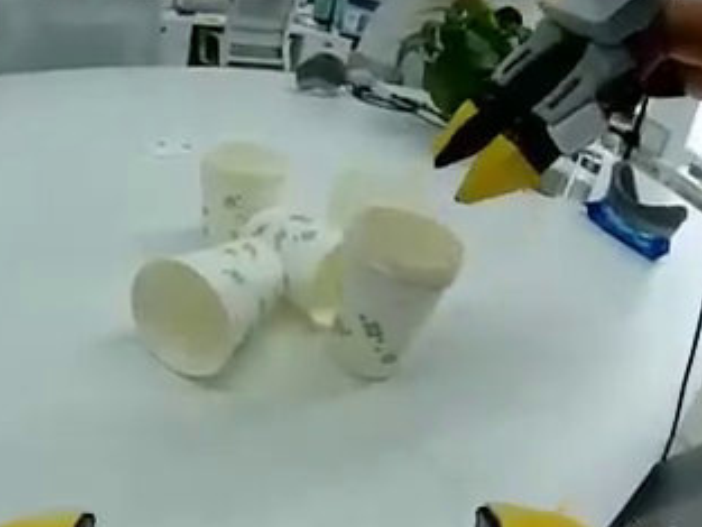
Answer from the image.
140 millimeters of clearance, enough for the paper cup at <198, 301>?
yep
